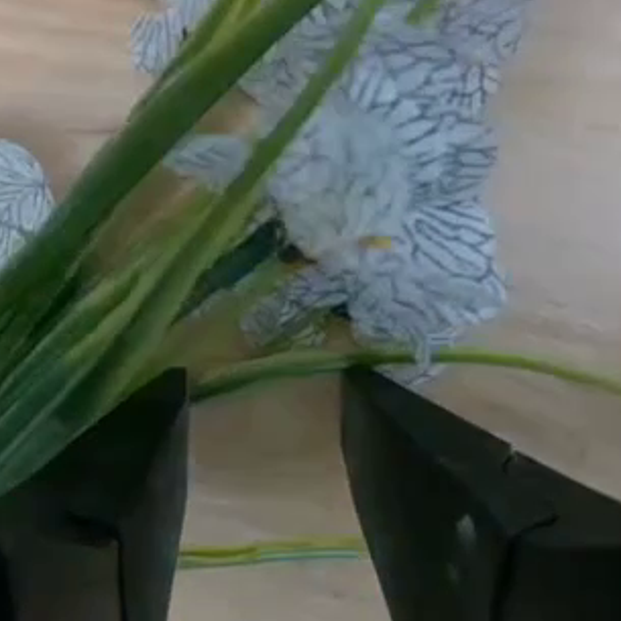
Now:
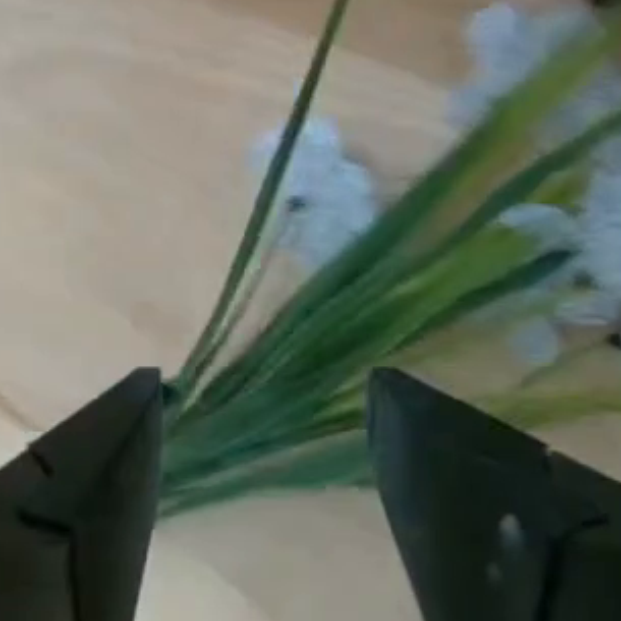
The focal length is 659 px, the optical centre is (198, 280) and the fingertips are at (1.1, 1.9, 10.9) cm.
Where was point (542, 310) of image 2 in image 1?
[264, 291]
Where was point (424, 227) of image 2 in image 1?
[120, 215]
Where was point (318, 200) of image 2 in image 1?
out of view
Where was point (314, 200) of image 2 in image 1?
out of view
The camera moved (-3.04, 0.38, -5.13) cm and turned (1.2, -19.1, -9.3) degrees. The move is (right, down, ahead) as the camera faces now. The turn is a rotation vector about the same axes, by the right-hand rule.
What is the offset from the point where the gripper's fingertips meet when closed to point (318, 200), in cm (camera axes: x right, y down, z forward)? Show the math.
In image 1: out of view, so can't triangulate
Depth ≈ 16.6 cm
Right of the camera = (x − centre x) × depth ÷ focal length = (318 − 198) × 16.6 ÷ 659 = 3.0 cm
Down from the camera = (y − centre y) × depth ÷ focal length = (200 − 280) × 16.6 ÷ 659 = -2.0 cm
From the fingertips = (right, down, depth) − fingertips = (3.0, -2.0, 16.6) − (1.1, 1.9, 10.9) = (1.9, -3.9, 5.7) cm
Between the fingers? no
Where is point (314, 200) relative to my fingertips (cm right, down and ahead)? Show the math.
In image 1: out of view, so can't triangulate
Depth ≈ 16.7 cm
Right of the camera = (x − centre x) × depth ÷ focal length = (314 − 198) × 16.7 ÷ 659 = 2.9 cm
Down from the camera = (y − centre y) × depth ÷ focal length = (200 − 280) × 16.7 ÷ 659 = -2.0 cm
From the fingertips = (right, down, depth) − fingertips = (2.9, -2.0, 16.7) − (1.1, 1.9, 10.9) = (1.8, -3.9, 5.8) cm
Between the fingers? no
